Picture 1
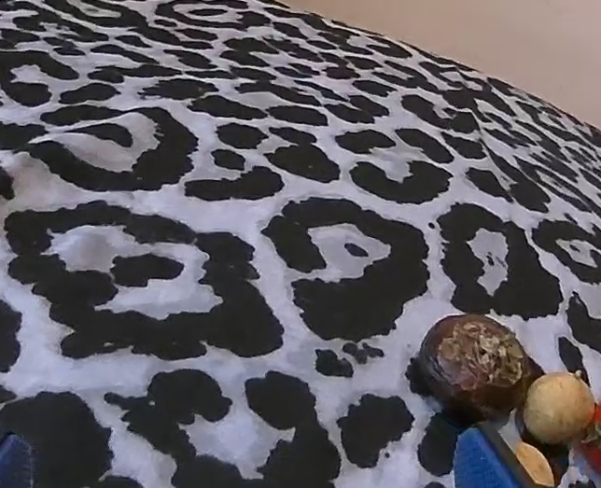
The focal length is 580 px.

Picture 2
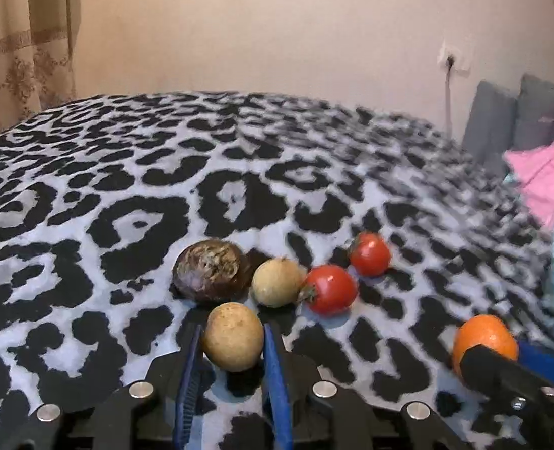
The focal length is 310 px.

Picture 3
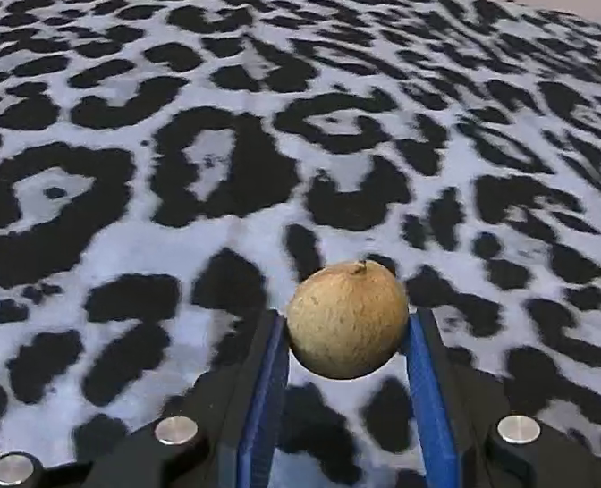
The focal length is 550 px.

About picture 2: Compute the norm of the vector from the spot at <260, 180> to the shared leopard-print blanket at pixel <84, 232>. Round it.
around 14 cm
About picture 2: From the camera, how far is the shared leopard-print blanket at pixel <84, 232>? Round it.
around 18 cm
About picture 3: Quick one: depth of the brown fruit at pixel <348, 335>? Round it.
around 11 cm
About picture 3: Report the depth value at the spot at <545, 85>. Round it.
around 36 cm
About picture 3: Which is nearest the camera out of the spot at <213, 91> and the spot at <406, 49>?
the spot at <213, 91>
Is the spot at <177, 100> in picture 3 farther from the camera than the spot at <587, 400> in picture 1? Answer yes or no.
yes
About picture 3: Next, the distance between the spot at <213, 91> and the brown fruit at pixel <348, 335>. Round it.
around 20 cm
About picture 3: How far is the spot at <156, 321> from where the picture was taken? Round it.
around 18 cm
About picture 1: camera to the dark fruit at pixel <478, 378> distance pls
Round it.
around 18 cm
